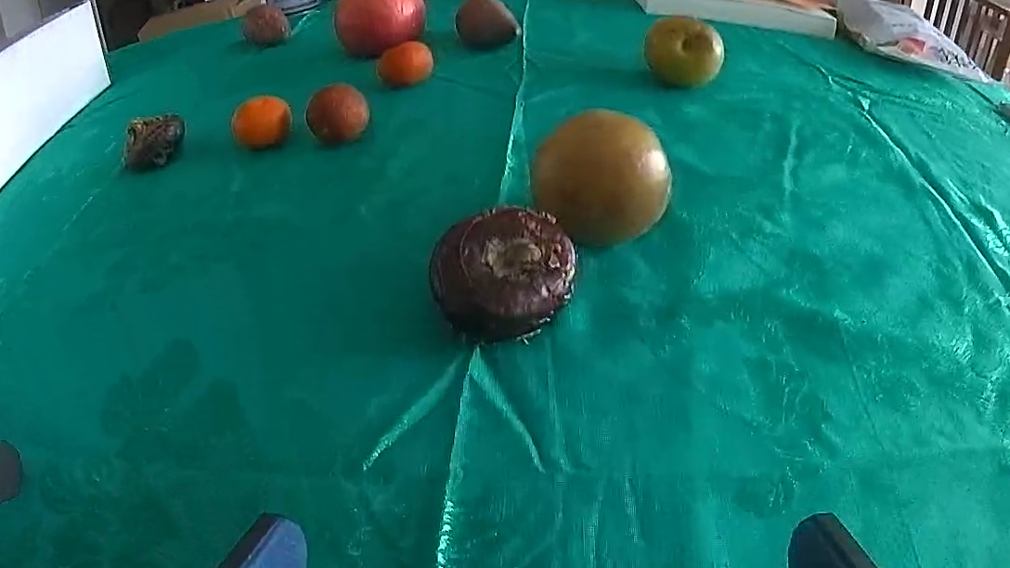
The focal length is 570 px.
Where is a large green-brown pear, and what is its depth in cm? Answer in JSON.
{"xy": [603, 177], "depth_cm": 18.0}
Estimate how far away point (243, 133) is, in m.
0.253
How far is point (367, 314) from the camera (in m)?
0.179
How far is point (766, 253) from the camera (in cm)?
20.5
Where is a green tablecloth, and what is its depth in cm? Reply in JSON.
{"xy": [815, 366], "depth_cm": 16.6}
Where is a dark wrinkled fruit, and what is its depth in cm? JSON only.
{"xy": [153, 140], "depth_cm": 24.9}
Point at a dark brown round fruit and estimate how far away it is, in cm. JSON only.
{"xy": [504, 273], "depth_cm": 16.1}
